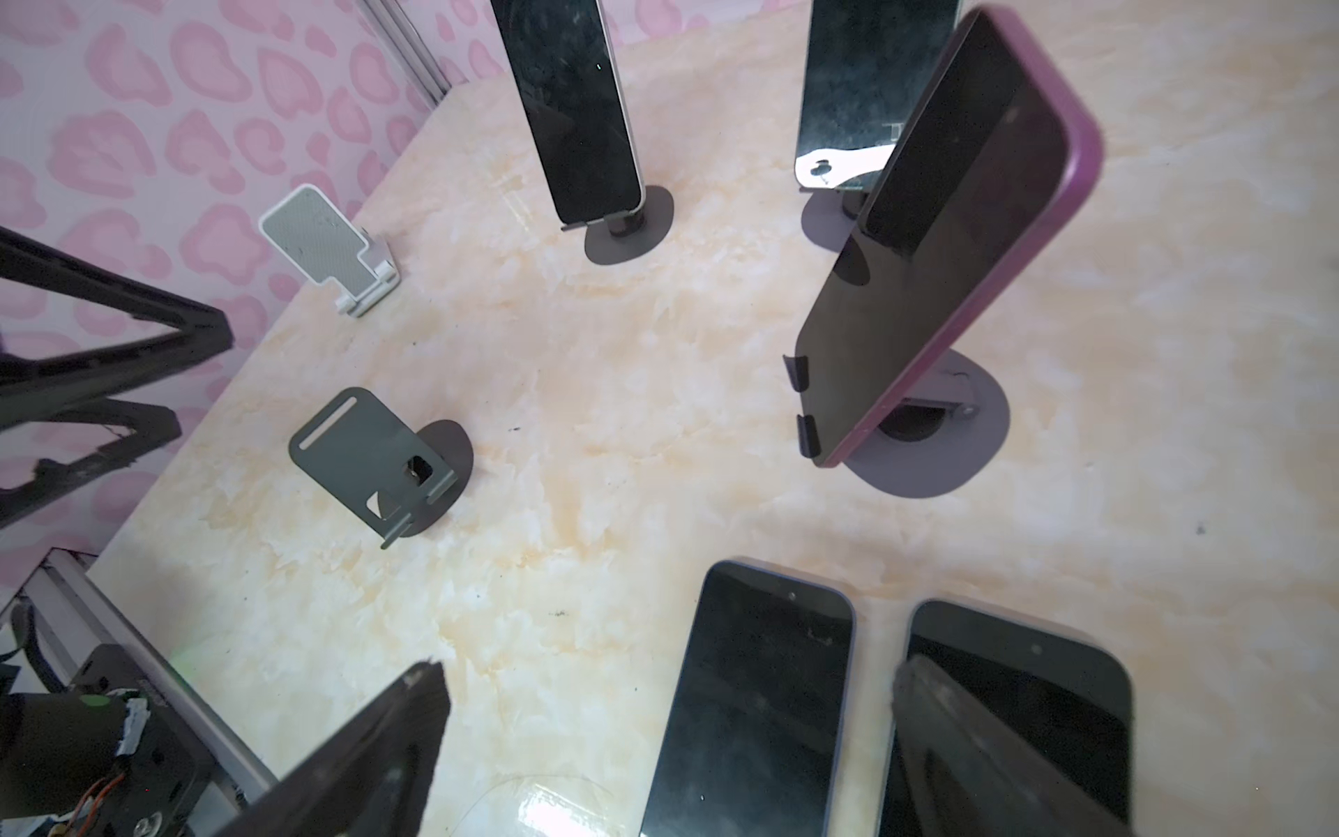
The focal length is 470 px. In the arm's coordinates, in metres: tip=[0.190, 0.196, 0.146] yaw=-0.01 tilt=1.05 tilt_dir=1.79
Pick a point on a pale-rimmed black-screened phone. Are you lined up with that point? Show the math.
Pale-rimmed black-screened phone: pixel (746, 765)
Where the gripper would land, going straight down: (774, 704)
Offset right in the picture ≈ -0.015 m
Offset up in the picture ≈ -0.020 m
Picture right, in the arm's axes = (cos(yaw), sin(yaw)) = (cos(-0.01), sin(-0.01)) = (1.000, -0.010)
Picture up, in the arm's axes = (-sin(yaw), cos(yaw)) = (0.010, 1.000)
Move = offset right × picture right + offset up × picture up = -0.015 × (1.000, -0.010) + (-0.020) × (0.010, 1.000) = (-0.015, -0.020) m
New position = tip + move = (0.190, 0.196) + (-0.015, -0.020) = (0.175, 0.176) m
Length of the move = √((-0.015)² + (-0.020)²) = 0.025 m
Lined up (within 0.02 m)? 0.025 ≥ 0.02, so no
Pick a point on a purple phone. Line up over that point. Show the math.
Purple phone: pixel (987, 178)
Where the gripper would land, going straight down: (774, 704)
Offset right in the picture ≈ 0.090 m
Offset up in the picture ≈ 0.105 m
Picture right, in the arm's axes = (cos(yaw), sin(yaw)) = (cos(-0.01), sin(-0.01)) = (1.000, -0.010)
Picture up, in the arm's axes = (-sin(yaw), cos(yaw)) = (0.010, 1.000)
Move = offset right × picture right + offset up × picture up = 0.090 × (1.000, -0.010) + 0.105 × (0.010, 1.000) = (0.091, 0.104) m
New position = tip + move = (0.190, 0.196) + (0.091, 0.104) = (0.281, 0.300) m
Length of the move = √(0.091² + 0.104²) = 0.138 m
Lined up before the move (within 0.02 m)? 0.138 ≥ 0.02, so no
